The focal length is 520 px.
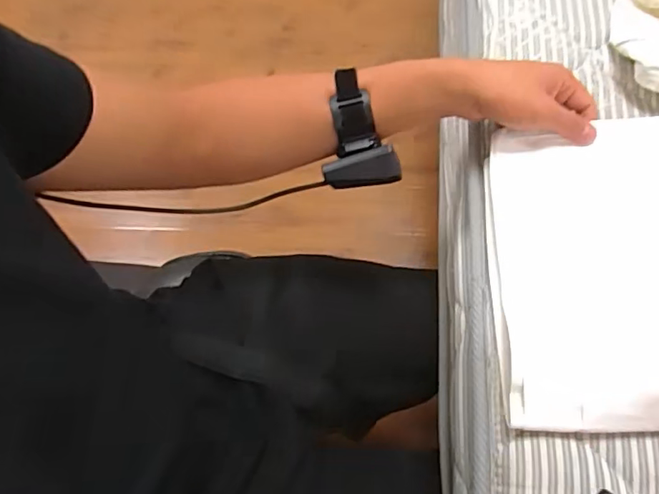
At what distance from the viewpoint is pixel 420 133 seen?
1.336 metres

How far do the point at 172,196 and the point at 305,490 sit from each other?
1.023m

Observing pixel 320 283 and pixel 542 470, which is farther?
pixel 320 283

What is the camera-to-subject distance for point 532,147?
47.3 centimetres

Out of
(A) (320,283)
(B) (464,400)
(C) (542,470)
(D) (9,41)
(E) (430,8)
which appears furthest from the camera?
(E) (430,8)

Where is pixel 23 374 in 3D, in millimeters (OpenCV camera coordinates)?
(-157, 65, 292)

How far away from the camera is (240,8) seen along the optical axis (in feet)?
5.999

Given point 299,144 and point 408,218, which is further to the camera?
point 408,218

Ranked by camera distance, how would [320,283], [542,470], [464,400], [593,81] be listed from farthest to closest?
[320,283] > [593,81] > [464,400] > [542,470]

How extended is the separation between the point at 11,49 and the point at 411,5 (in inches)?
62.63

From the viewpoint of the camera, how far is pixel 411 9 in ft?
5.514

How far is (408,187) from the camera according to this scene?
1.364 m

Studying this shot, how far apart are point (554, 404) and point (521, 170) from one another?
211 millimetres

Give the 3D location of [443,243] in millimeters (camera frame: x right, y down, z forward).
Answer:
(155, -6, 686)

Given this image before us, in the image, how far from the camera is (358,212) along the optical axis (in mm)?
1395

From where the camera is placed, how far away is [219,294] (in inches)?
24.26

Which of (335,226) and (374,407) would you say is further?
(335,226)

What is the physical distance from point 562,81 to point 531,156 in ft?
0.242

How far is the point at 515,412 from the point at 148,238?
1.185m

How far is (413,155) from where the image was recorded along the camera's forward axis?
135.9 cm

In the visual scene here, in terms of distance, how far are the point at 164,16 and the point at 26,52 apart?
1.777 meters

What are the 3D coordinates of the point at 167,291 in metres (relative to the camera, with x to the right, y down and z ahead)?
(-0.187, 0.051, 0.636)

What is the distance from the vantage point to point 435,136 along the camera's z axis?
132.6cm
